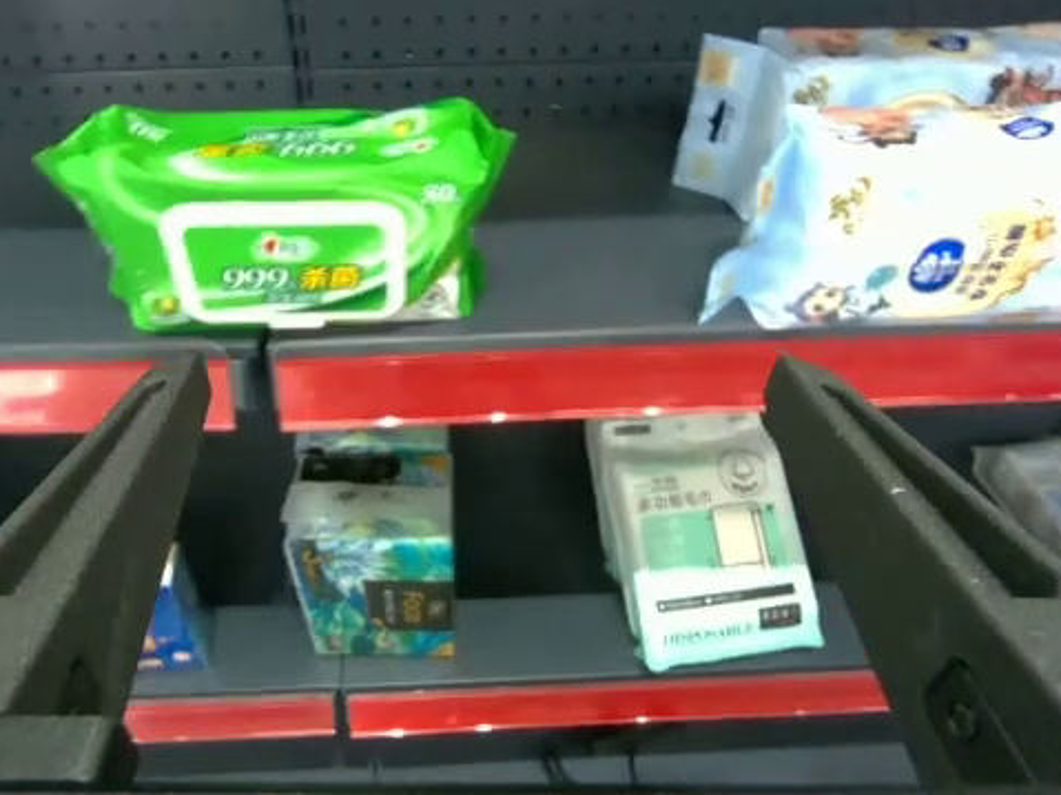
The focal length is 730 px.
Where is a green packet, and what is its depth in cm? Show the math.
Pixel: (277, 218)
Edge pixels: (88, 218), (478, 213)
Span in pixels = √((478 − 88)² + (218 − 213)²) = 390 px
Real span ≈ 18.9 cm
Depth = focal length × real span ÷ span in pixels = 730 × 18.9 ÷ 390 = 35.4 cm
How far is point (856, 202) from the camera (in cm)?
34.7
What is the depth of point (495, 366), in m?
0.397
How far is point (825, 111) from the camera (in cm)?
37.8
